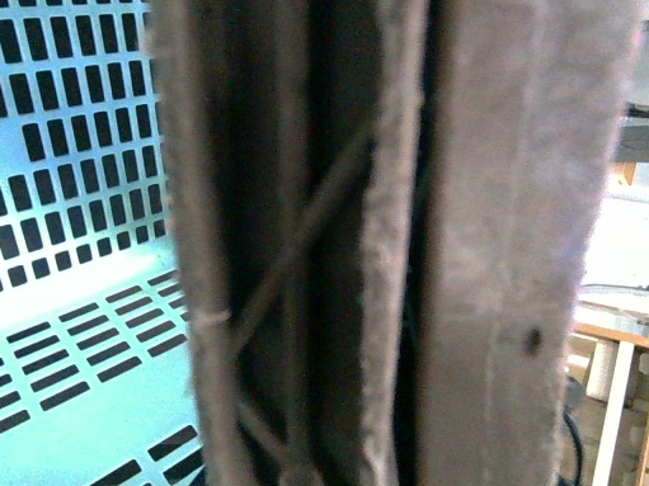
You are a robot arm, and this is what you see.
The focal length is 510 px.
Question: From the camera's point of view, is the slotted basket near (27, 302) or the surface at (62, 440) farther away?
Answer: the slotted basket near (27, 302)

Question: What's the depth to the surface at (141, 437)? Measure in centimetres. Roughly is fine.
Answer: 23 centimetres

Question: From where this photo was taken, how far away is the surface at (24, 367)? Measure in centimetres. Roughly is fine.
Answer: 26 centimetres

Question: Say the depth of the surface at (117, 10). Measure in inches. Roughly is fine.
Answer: 11 inches

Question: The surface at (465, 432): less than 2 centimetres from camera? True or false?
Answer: false

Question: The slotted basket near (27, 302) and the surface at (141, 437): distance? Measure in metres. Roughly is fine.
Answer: 0.12 metres

